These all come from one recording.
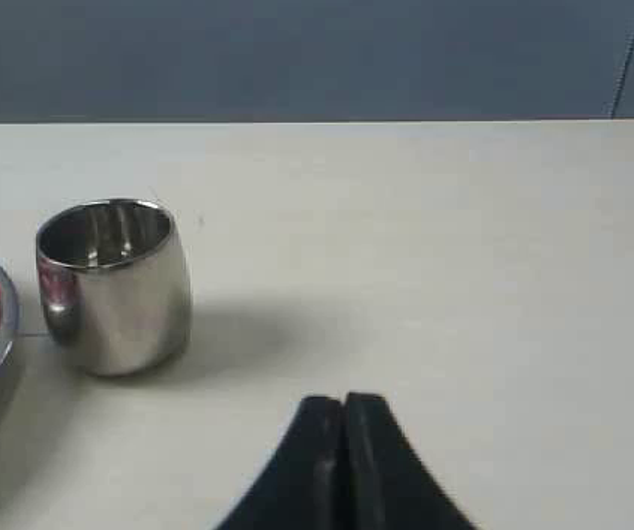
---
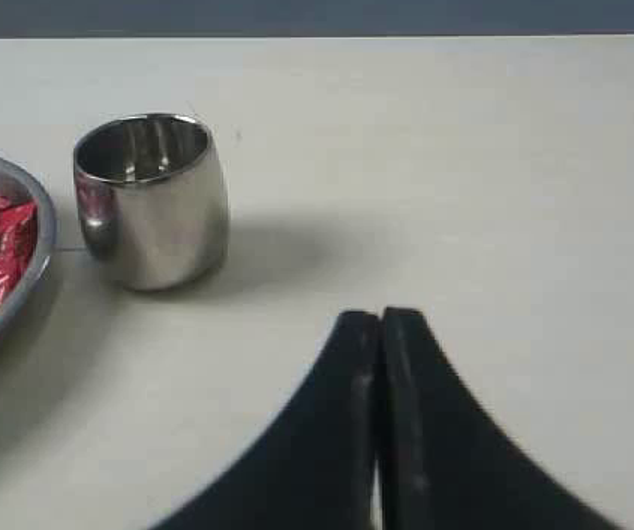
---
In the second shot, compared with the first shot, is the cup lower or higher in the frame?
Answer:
higher
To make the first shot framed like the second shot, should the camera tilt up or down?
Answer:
down
